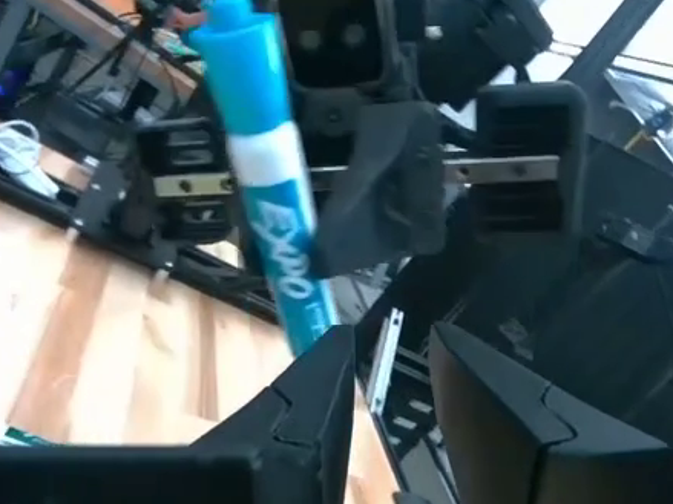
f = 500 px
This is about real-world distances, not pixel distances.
the spot at pixel x=635, y=466–the spot at pixel x=466, y=77 distance: 250 mm
larger camera distance the spot at pixel x=37, y=46 or the spot at pixel x=77, y=365: the spot at pixel x=37, y=46
the spot at pixel x=518, y=52 behind the spot at pixel x=420, y=247 (depth): 59 mm
nearer to lens (the spot at pixel x=635, y=466 / the spot at pixel x=91, y=144): the spot at pixel x=635, y=466
camera-to-spot at pixel x=466, y=77 distance: 261 mm
